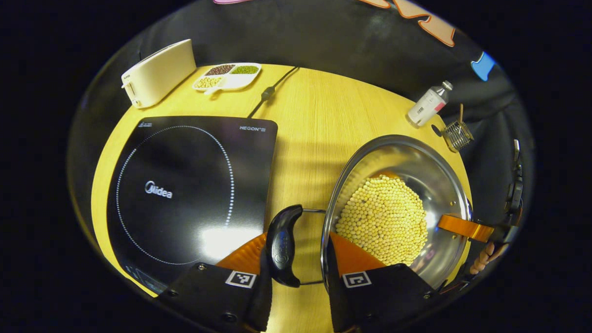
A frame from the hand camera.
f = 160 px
Looking at the cooktop at pixel (183, 190) and the wooden table at pixel (310, 116), the one further back is the wooden table.
The camera sees the divided dish at pixel (227, 76) at a depth of 287 mm.
Going straight from the cooktop at pixel (183, 190) to the divided dish at pixel (227, 76) covers 314 mm.
From the surface at (294, 185) to the surface at (297, 233) it is 76 mm.
The surface at (426, 194) lies at roughly 185 mm from the camera.
Of the two, the surface at (278, 244) and the pot at pixel (428, 171), the farther is the pot at pixel (428, 171).
